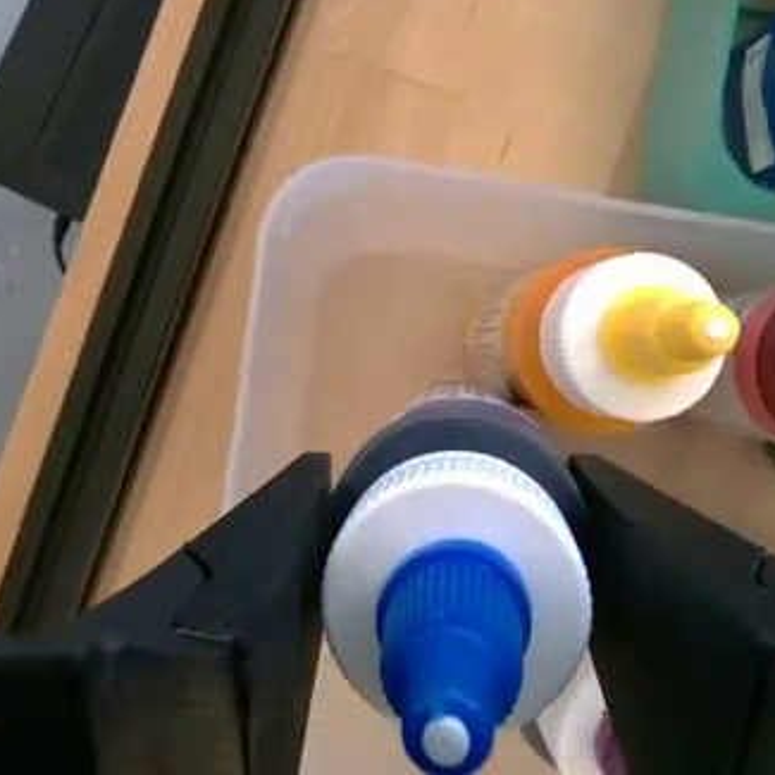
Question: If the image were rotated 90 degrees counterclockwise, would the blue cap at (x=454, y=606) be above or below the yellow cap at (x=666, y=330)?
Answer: below

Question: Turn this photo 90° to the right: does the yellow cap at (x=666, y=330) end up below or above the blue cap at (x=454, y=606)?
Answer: below

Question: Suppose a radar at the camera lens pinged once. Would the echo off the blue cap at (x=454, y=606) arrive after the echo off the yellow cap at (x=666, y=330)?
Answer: no

